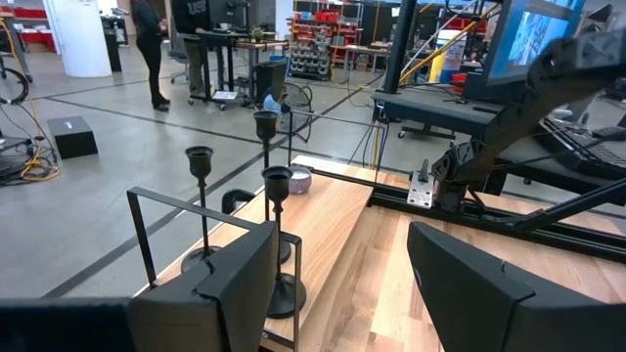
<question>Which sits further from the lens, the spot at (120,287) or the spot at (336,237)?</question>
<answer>spot at (120,287)</answer>
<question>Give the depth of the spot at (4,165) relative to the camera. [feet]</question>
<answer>7.7</answer>
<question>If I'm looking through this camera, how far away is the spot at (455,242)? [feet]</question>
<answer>0.3</answer>
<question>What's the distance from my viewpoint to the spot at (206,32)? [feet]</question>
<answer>11.7</answer>
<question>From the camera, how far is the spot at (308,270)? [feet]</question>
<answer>1.9</answer>
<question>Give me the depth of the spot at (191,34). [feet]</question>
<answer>11.8</answer>
